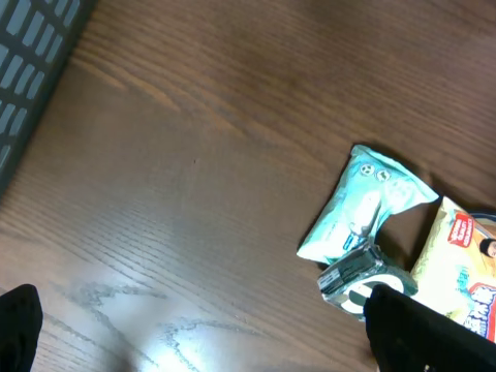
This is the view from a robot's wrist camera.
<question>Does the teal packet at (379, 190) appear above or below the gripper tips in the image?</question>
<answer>Above.</answer>
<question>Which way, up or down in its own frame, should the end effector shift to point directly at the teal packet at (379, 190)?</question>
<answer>Down.</answer>
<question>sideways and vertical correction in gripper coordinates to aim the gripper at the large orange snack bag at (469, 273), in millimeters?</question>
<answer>Right by 245 millimeters and down by 130 millimeters.</answer>
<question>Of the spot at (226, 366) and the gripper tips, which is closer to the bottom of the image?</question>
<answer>The spot at (226, 366).</answer>
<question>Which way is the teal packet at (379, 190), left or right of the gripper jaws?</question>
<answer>Right.</answer>
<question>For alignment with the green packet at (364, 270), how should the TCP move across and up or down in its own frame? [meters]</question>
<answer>Right by 0.145 meters and down by 0.122 meters.</answer>
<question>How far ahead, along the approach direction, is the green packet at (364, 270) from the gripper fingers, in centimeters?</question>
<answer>15.9 centimeters.</answer>
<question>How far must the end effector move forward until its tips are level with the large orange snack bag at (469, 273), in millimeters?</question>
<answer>165 millimeters.</answer>
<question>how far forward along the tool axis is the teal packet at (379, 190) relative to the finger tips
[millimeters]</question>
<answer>207 millimeters.</answer>
